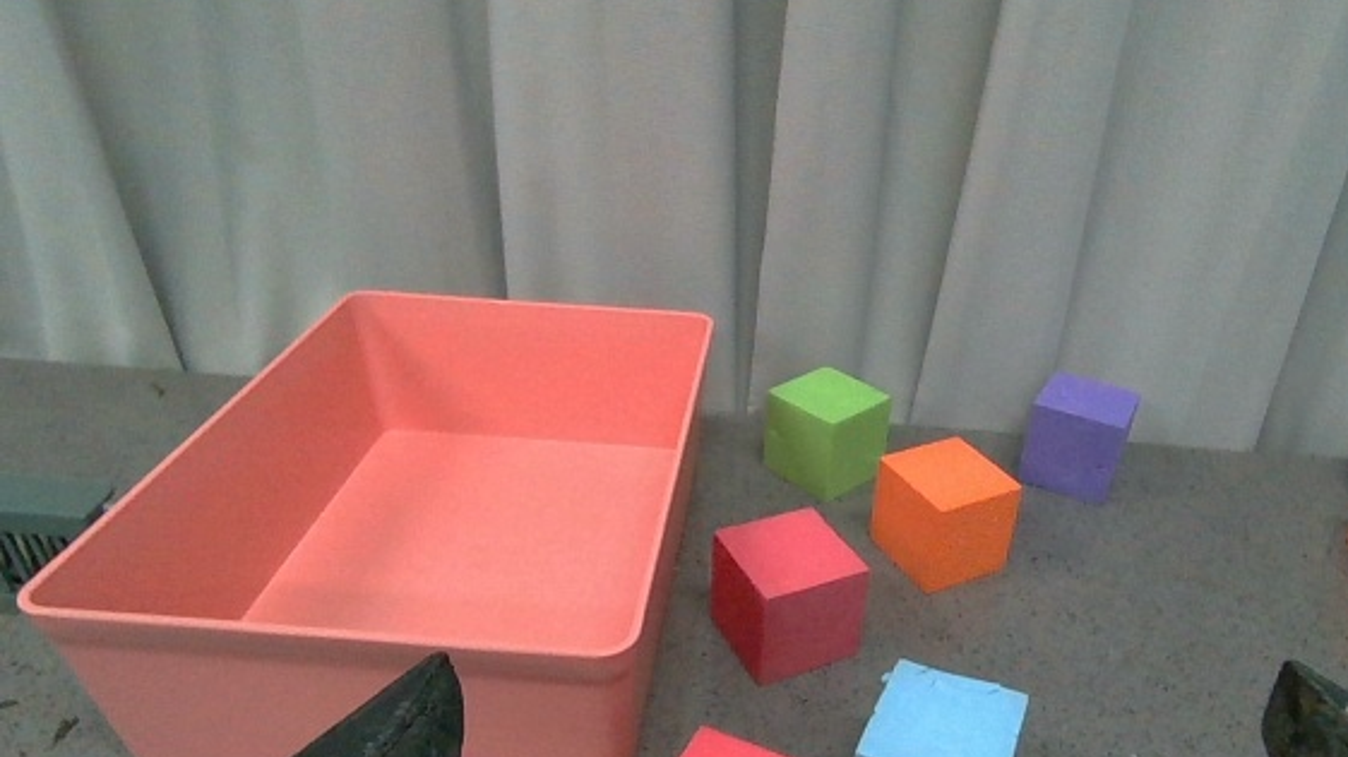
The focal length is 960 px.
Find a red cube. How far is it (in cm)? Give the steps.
Position in the image: (786, 580)
Edge pixels: (766, 517), (814, 668)
Size in the image = √((814 − 766)² + (668 − 517)²) = 158 px
Real size ≈ 8.3 cm
Distance = focal length × real size ÷ size in the image = 960 × 8.3 ÷ 158 = 50.4 cm
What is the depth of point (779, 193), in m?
0.636
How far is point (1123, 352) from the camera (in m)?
0.703
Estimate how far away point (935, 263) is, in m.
0.683
